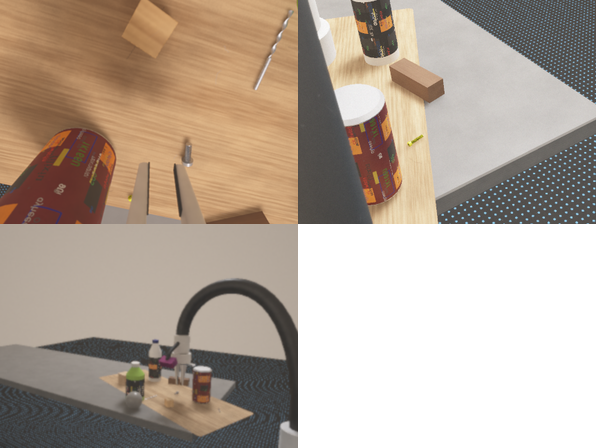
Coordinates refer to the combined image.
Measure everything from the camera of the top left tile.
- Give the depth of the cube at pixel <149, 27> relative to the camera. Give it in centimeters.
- It's about 10.9 centimeters away.
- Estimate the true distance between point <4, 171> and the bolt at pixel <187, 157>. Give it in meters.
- Close to 0.192 meters.
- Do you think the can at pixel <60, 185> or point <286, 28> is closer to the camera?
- It looks like the can at pixel <60, 185> is nearer.
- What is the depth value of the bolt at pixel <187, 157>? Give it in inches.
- 6.8 inches from the camera.
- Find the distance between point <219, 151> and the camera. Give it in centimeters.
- That's 17.9 centimeters.
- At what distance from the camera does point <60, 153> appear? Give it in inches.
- Estimated at 5.1 inches.
